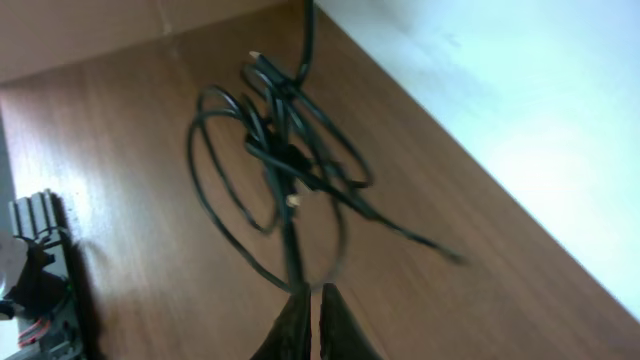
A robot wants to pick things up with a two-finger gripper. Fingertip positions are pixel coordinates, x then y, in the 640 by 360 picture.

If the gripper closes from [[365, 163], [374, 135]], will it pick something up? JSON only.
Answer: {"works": false, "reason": "finger_hits_object"}

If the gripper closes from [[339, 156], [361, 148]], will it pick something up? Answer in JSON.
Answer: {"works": true}

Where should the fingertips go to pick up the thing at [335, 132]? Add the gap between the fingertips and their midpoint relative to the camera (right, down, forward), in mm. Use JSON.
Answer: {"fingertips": [[326, 146], [351, 133]], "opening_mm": 64, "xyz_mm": [46, -82, 680]}

